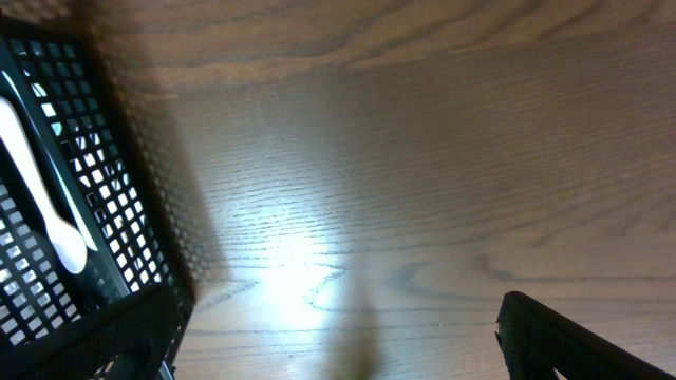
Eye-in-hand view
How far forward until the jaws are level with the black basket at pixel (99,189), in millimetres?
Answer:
I'd say 143 millimetres.
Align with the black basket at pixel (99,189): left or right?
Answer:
Left, no doubt.
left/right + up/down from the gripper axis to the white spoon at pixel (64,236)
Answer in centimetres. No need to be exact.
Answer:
To center the white spoon at pixel (64,236) on the tool axis, the gripper moves 24 centimetres left and 9 centimetres down.
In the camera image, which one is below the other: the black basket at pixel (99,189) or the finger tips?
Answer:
In the camera image, the finger tips are below the black basket at pixel (99,189).
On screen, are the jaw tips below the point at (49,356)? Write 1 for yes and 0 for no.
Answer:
0.
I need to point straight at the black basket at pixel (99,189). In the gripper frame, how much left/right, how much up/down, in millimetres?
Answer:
Move the gripper 165 millimetres left and 28 millimetres down.
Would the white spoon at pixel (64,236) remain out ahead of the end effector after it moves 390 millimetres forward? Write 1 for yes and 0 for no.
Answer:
0
